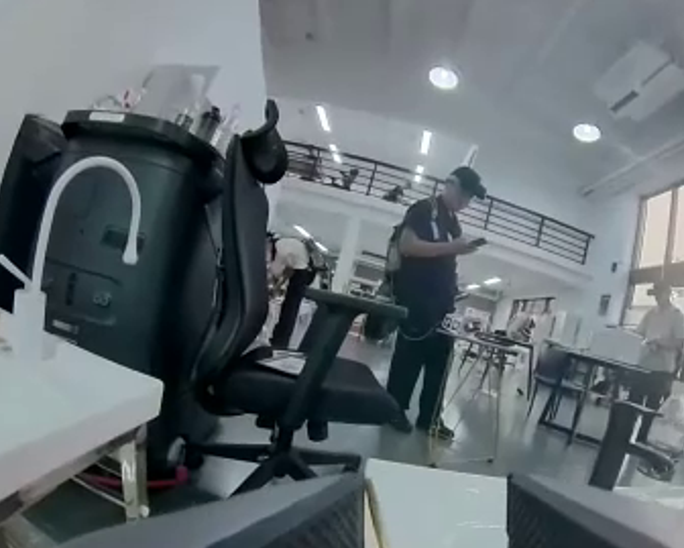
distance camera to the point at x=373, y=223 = 6.09 metres
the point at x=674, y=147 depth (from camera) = 3.14 metres
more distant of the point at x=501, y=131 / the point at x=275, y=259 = the point at x=501, y=131
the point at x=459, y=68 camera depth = 5.00 metres
